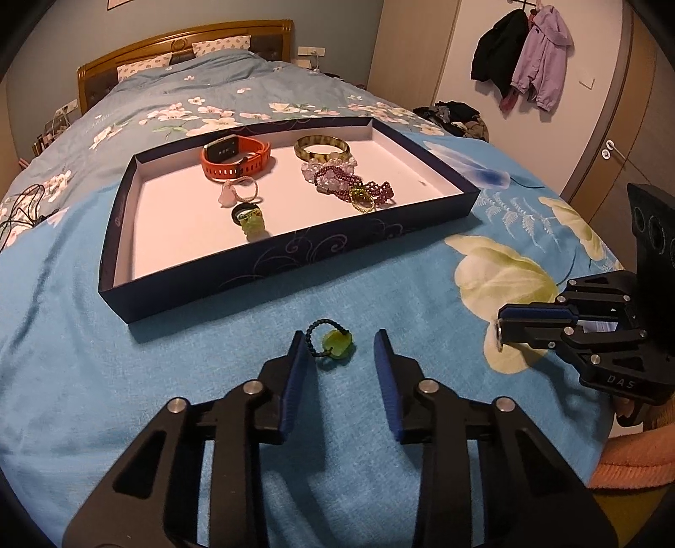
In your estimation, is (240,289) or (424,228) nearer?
(240,289)

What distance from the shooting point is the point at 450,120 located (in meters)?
1.329

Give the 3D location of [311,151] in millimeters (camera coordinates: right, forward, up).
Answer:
(-32, 267, 134)

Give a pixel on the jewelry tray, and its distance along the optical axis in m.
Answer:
(295, 257), 0.152 m

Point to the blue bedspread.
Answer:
(127, 380)

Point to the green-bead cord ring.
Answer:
(333, 344)

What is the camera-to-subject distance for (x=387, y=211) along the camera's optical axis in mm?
162

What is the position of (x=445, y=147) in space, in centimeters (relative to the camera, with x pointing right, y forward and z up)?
(16.9, 35.9, 20.0)

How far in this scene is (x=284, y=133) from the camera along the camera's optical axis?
0.262 metres

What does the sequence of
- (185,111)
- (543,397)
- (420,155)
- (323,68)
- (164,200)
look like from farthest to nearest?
(323,68) > (185,111) > (420,155) > (164,200) > (543,397)

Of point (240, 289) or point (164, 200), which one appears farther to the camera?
point (164, 200)

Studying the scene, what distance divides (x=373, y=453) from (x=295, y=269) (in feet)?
0.374

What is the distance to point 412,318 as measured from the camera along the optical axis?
0.149 meters

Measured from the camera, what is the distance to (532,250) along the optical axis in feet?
0.709

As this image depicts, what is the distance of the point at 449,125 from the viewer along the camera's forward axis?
1318mm

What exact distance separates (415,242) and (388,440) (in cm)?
14.1

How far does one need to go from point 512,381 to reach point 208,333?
0.598ft

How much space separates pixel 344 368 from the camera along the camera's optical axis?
124 mm

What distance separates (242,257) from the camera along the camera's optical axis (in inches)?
5.10

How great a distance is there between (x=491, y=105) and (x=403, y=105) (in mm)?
871
